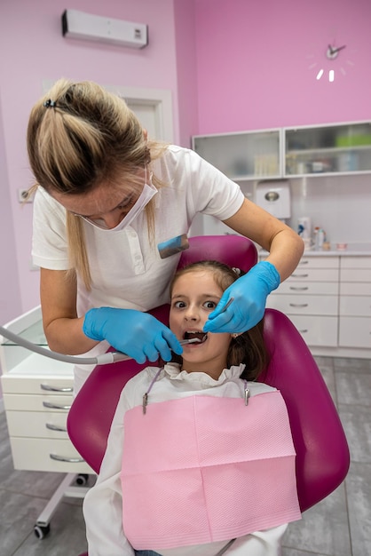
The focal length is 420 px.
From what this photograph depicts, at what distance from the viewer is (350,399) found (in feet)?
8.57

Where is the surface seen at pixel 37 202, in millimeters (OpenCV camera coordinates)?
(-346, -178, 974)

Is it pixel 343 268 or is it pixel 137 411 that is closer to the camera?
pixel 137 411

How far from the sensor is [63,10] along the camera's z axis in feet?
8.76

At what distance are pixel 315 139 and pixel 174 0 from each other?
1.45 metres

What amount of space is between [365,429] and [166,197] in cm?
191

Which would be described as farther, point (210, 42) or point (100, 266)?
point (210, 42)

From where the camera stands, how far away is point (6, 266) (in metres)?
2.61

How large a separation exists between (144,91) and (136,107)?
20cm

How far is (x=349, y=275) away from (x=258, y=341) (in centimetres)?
220

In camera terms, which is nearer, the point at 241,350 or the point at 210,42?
the point at 241,350

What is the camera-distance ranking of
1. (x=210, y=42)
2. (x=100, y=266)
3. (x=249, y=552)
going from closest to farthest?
(x=249, y=552) < (x=100, y=266) < (x=210, y=42)

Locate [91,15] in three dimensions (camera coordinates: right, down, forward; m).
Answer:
(-0.60, -1.69, 2.69)

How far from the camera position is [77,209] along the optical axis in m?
0.80

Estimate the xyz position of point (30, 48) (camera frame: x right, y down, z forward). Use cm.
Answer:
(-97, -143, 260)

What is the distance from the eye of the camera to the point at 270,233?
1.11 metres

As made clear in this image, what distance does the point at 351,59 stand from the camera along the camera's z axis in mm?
3230

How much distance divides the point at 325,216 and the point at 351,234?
26cm

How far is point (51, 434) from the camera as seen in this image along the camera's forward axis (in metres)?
1.62

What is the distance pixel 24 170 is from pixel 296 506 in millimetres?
2467

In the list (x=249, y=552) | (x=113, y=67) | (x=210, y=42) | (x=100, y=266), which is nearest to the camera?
(x=249, y=552)

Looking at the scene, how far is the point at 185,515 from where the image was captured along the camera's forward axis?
0.91 m

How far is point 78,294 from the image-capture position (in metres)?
1.18
